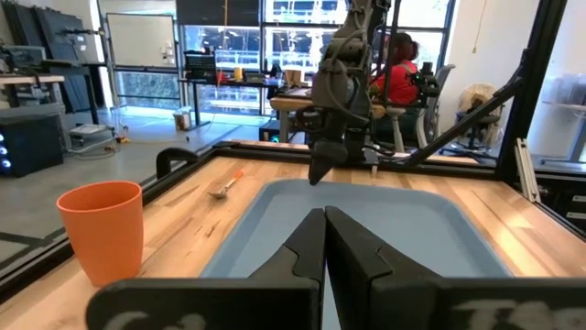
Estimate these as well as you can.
In the wrist camera frame, the gripper points at the cup at <101, 219> by going down.
Along where the gripper points, the separation between its tips and the cup at <101, 219> is seventeen centimetres.
To reach the cup at <101, 219>, the hand has to go left.
